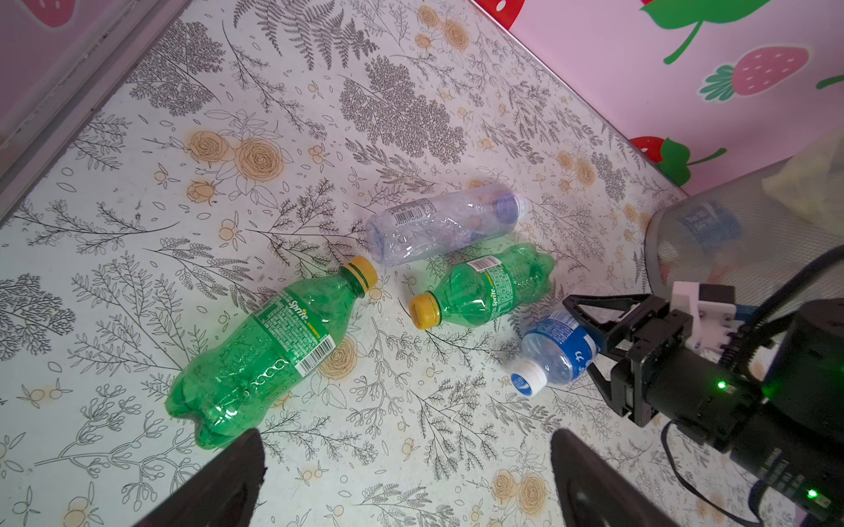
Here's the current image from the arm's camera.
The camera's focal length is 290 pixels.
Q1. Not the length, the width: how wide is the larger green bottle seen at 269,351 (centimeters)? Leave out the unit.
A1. 5.7

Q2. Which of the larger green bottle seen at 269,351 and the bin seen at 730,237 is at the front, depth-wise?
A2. larger green bottle

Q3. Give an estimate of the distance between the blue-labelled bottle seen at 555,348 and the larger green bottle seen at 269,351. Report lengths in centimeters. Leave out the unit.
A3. 25.7

